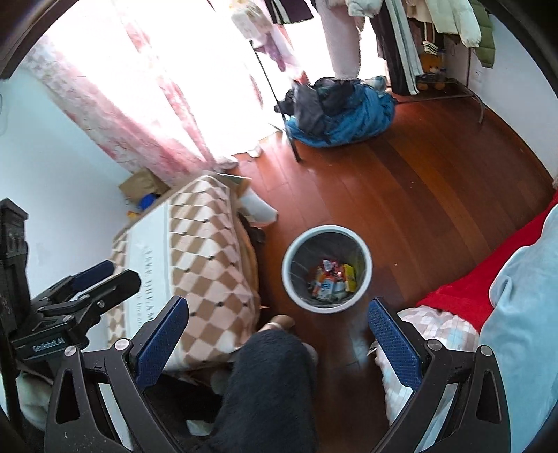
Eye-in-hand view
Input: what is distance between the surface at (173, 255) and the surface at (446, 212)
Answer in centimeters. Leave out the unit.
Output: 108
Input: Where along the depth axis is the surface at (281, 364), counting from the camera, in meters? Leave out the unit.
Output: 0.32
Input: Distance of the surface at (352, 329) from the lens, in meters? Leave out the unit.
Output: 0.71
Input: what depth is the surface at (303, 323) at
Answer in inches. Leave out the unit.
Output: 31
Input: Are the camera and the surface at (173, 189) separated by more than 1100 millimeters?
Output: no
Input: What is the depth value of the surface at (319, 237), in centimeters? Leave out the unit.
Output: 65
